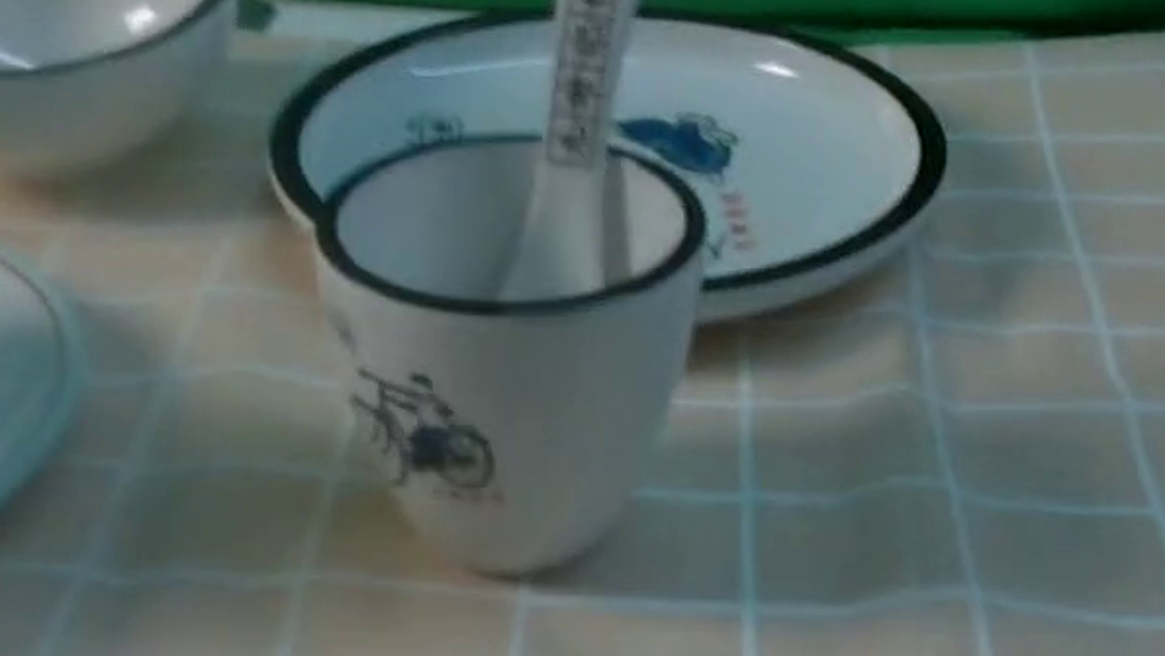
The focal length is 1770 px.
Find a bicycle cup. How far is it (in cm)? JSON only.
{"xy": [513, 390], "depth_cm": 33.2}
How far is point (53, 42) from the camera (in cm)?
53.7
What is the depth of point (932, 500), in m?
0.406
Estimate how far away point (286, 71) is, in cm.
58.4
